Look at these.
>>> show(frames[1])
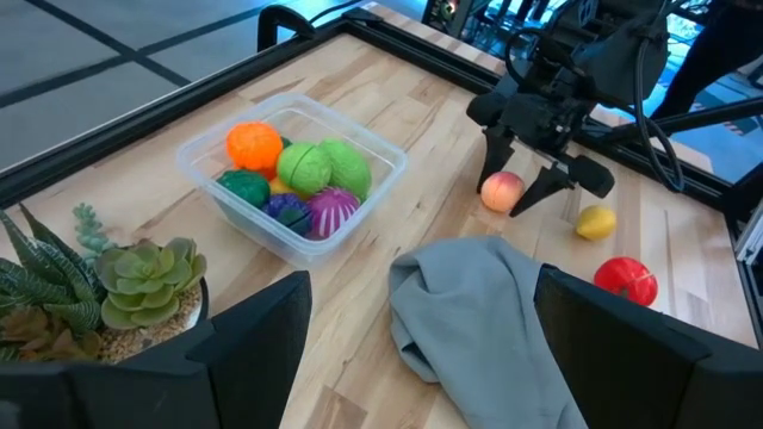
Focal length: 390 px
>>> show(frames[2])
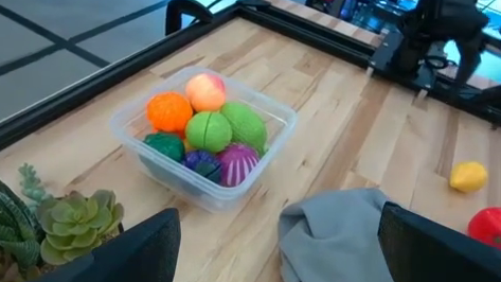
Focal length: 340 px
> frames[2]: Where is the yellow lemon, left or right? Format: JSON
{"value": "right"}
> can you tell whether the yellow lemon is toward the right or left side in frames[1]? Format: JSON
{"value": "right"}
